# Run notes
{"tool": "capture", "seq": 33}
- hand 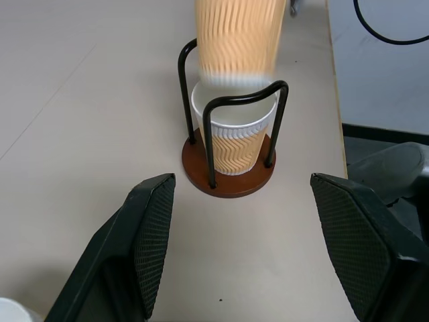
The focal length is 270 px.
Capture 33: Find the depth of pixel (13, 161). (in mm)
311 millimeters

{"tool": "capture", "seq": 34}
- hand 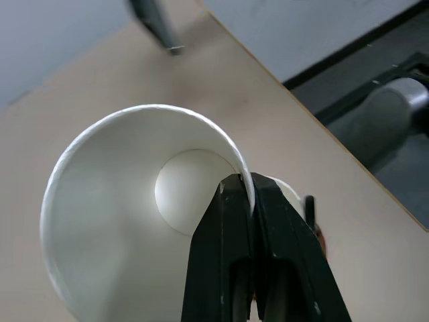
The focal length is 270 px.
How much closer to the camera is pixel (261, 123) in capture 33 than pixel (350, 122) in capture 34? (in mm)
240 millimeters

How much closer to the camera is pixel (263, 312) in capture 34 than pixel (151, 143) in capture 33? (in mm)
249 millimeters

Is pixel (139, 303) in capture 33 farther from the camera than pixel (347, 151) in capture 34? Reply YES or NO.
NO

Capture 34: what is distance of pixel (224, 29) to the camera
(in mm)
455 millimeters

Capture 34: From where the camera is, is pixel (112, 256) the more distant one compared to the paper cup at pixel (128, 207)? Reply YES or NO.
NO

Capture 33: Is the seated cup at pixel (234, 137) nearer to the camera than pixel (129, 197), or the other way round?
pixel (129, 197)

